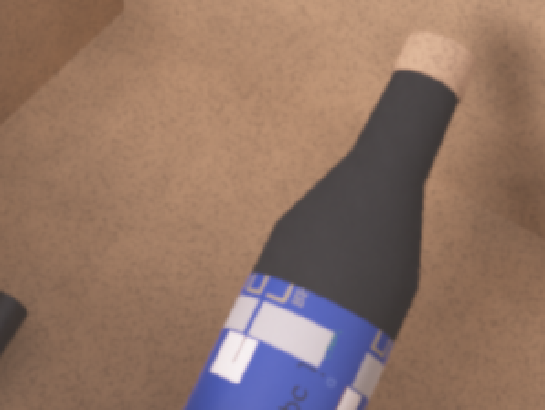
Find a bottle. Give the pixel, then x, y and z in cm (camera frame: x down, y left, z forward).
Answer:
(297, 359), at (5.3, -0.8, 35.6)

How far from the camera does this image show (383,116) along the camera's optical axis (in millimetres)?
396

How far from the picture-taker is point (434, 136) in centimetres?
39.6

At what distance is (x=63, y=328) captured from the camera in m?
0.49

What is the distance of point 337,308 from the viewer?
1.183 feet

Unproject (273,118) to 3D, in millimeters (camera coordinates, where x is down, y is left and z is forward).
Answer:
(-49, 0, 575)

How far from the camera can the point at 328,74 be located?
548mm

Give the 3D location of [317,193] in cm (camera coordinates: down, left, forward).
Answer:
(-0.5, -1.7, 38.5)

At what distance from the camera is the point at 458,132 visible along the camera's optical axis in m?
0.52

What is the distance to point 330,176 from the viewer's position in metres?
0.39

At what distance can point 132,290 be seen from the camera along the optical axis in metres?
0.51
